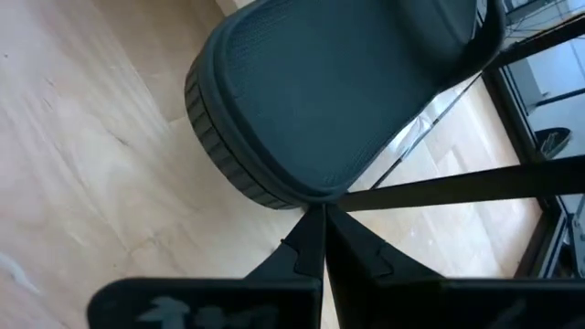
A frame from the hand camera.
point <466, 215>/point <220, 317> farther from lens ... Point <466, 215>.
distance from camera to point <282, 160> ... 9.9 centimetres.
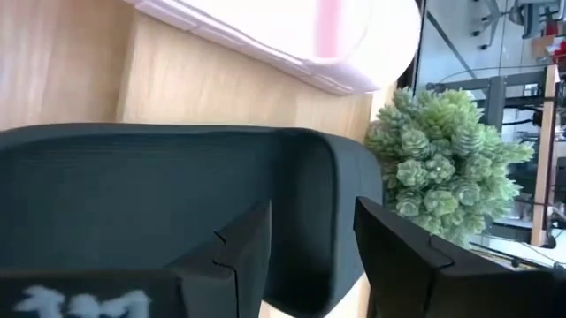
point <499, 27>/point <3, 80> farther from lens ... Point <499, 27>.
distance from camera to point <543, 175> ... 191.2 centimetres.
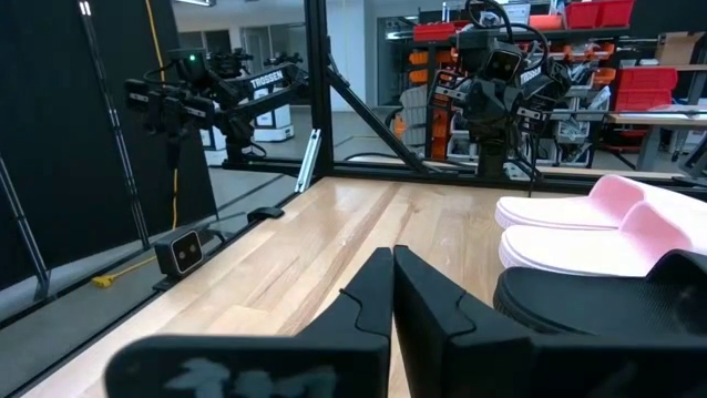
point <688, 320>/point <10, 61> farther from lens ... Point <10, 61>.
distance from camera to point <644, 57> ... 350.7 centimetres.
